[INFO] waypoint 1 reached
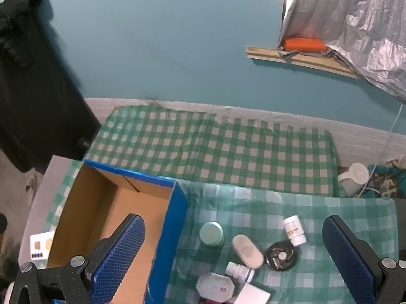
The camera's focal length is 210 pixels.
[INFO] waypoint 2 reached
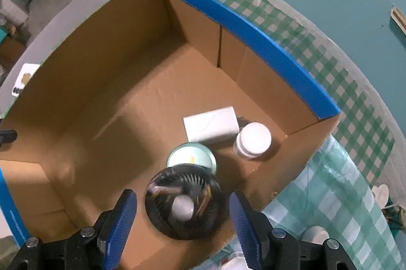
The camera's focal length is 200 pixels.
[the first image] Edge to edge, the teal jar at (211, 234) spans 42 millimeters.
